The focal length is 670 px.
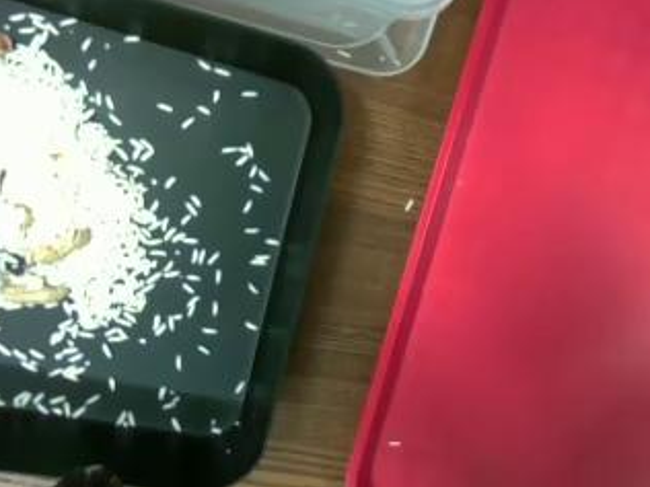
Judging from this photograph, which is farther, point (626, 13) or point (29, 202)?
point (626, 13)

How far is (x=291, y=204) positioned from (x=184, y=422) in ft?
0.359

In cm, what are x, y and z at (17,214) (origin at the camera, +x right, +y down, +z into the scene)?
(-12.0, -1.1, 29.4)

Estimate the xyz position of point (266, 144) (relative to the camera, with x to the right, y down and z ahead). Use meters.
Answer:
(-0.024, -0.044, 0.308)

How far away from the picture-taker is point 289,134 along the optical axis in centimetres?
30.8

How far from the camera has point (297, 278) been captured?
0.308 metres

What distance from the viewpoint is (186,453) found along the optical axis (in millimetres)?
308

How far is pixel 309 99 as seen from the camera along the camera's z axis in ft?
1.003

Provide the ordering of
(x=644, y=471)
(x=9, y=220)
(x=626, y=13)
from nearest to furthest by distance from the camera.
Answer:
(x=9, y=220)
(x=626, y=13)
(x=644, y=471)

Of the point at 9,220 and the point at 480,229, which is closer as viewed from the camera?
the point at 9,220

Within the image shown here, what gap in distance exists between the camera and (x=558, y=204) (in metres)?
0.325

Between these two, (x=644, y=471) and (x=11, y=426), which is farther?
(x=644, y=471)

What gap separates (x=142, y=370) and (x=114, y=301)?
33 mm

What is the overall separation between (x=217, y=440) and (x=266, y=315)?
6.0 cm

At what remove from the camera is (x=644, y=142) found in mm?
327

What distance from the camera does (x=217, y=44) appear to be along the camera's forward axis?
296 mm

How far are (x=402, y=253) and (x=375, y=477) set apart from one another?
11.2cm

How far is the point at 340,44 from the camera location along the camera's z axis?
30.5 cm

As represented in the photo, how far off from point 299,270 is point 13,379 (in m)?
0.126

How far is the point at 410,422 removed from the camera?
32.8 cm

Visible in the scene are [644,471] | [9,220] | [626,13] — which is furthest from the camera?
[644,471]

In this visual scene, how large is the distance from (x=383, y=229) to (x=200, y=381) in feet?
0.354

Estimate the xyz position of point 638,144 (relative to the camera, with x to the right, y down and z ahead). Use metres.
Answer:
(0.163, -0.052, 0.326)
